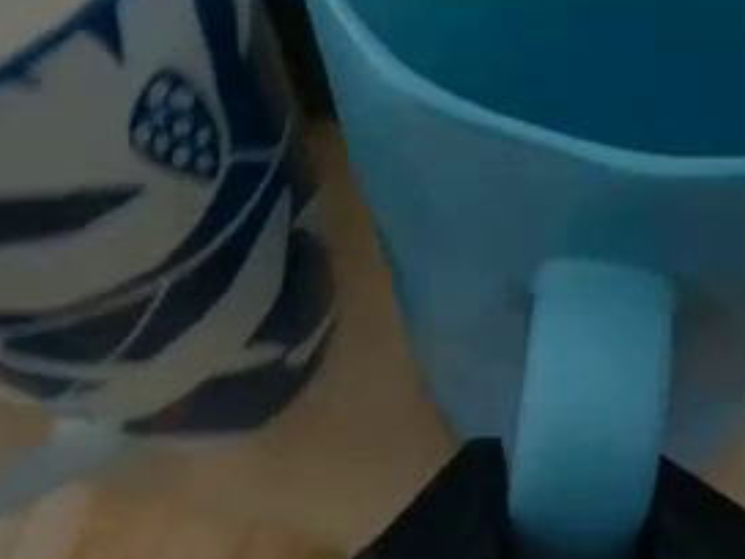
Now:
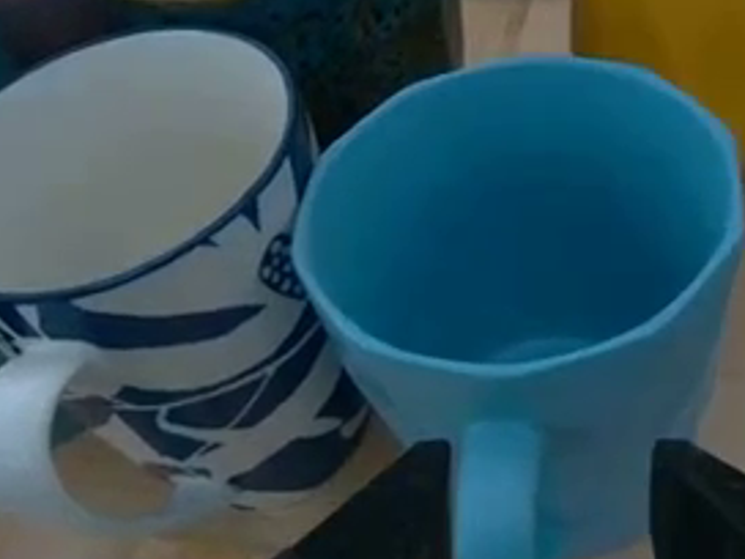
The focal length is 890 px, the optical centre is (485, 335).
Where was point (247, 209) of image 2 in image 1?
[98, 21]
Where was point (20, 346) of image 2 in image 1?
out of view
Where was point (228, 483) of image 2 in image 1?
[122, 430]
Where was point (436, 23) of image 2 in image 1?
out of view
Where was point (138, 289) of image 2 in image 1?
out of view
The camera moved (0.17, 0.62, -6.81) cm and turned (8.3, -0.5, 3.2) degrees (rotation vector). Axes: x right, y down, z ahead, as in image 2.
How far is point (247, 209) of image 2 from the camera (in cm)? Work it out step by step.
Match in image 1: (98, 21)
Lens distortion: small
Corrected for the turn = (98, 21) rotated by (-8.3, 0.5, -3.2) degrees = (109, 181)
Disparity in x = 109 - 247 = -138 px
Pixels from centre = 109 - 485 = -376 px
Depth = (focal length * move right - pixels from centre * move ahead) / disparity = (890 * 0.17 - (-376) * (-6.81)) / (-138) = (151.3 - 2560.56) / (-138) = -2409.26 / (-138) = 17.5 cm
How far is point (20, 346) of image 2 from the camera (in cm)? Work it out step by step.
Match in image 1: out of view, so can't triangulate
Estimated depth ≈ 17.4 cm
